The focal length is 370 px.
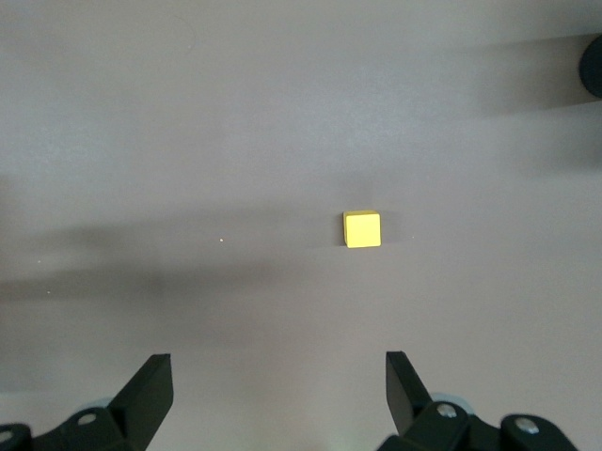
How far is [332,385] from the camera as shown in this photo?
641 mm

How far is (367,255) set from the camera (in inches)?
23.52

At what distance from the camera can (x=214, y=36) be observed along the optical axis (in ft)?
1.77

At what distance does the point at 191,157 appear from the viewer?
1.883ft

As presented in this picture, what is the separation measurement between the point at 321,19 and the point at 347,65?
0.250 ft

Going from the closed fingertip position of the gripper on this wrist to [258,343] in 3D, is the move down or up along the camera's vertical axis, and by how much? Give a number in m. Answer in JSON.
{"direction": "down", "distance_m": 0.142}

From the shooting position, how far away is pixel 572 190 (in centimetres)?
57.1

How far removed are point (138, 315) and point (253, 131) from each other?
37.0 centimetres

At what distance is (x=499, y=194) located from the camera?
1.886ft

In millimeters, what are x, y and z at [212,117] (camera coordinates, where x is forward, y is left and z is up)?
(562, 141, 169)

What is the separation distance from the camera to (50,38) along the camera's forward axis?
1.786ft

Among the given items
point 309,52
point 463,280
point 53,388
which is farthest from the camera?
point 53,388

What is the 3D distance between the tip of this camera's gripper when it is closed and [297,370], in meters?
0.51

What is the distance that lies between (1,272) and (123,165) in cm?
29.0

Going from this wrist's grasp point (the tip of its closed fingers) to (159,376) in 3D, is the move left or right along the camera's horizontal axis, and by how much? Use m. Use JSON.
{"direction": "left", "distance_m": 0.044}

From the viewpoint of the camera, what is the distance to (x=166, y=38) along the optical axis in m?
0.54

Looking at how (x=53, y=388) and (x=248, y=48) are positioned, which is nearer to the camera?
(x=248, y=48)

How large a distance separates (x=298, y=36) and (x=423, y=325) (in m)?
0.51

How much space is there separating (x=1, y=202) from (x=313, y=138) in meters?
0.52

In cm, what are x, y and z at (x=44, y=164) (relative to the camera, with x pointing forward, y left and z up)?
(57.9, 41.6, 10.0)

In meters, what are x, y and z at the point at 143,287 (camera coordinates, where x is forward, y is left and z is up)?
(0.615, 0.271, -0.102)

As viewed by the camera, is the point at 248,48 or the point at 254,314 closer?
the point at 248,48

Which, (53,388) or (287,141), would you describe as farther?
(53,388)

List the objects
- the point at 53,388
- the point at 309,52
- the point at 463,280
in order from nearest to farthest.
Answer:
the point at 309,52, the point at 463,280, the point at 53,388

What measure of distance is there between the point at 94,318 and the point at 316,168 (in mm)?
460

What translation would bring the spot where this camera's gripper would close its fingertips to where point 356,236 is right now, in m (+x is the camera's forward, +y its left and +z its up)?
(0.383, -0.090, 0.046)

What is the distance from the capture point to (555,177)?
1.864 ft
